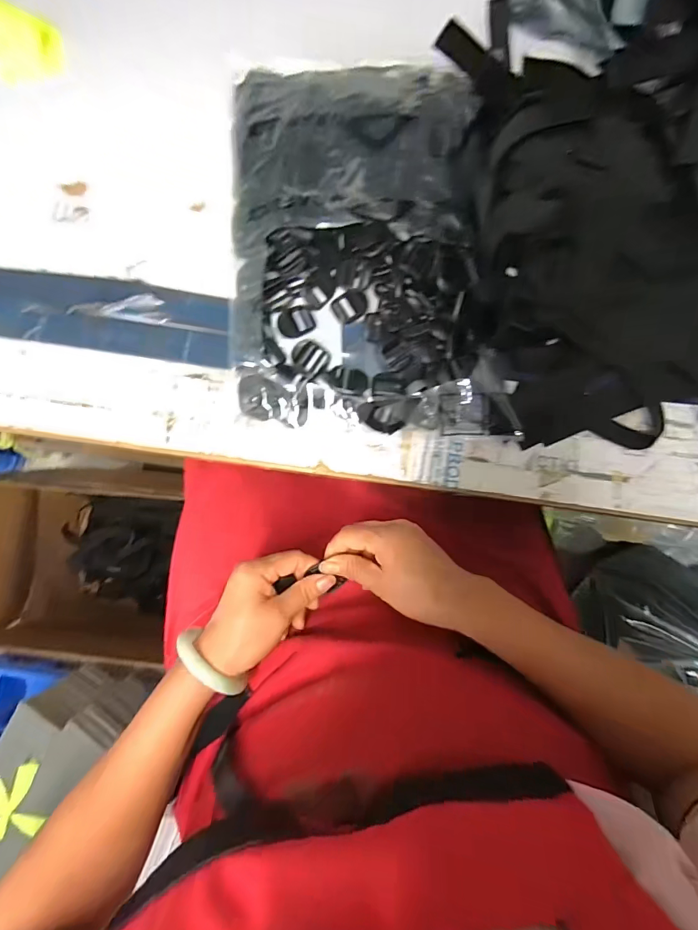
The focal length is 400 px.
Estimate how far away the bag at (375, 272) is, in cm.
38.7
